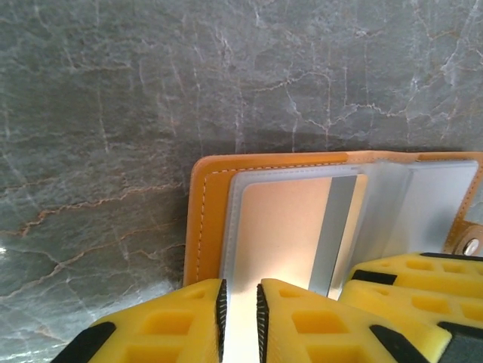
Determine whether the tan card at 278,227 is positioned to the right of the gripper in the frame. Yes or no? Yes.
Determine whether the small metal snap at 472,246 is positioned to the right of the gripper in the frame. Yes or no? Yes.
How far does the small metal snap at 472,246 lie from the point of view of this shot in cm? Round it. Number only. 14
